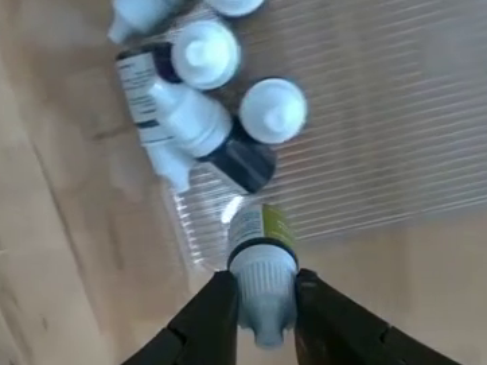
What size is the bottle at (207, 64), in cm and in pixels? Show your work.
Real span ≈ 1.8 cm
Endpoints: (207, 20), (207, 89)
Apparent span = 89 - 20 = 69 px
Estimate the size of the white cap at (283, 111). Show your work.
Real span ≈ 2.1 cm
Endpoints: (240, 111), (307, 111)
Apparent span = 307 - 240 = 67 px
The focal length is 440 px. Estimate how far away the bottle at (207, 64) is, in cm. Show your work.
Distance from the camera = focal length * real span / apparent span = 440 * 1.8 / 69 = 11.5 cm
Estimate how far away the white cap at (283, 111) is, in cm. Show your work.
Distance from the camera = focal length * real span / apparent span = 440 * 2.1 / 67 = 13.8 cm
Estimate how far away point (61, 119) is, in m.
0.162
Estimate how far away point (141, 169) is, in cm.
16.7
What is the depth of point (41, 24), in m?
0.152
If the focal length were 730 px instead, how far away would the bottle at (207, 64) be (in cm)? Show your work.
Distance from the camera = focal length * real span / apparent span = 730 * 1.8 / 69 = 19.0 cm
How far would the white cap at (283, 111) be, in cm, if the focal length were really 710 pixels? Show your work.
Distance from the camera = focal length * real span / apparent span = 710 * 2.1 / 67 = 22.3 cm
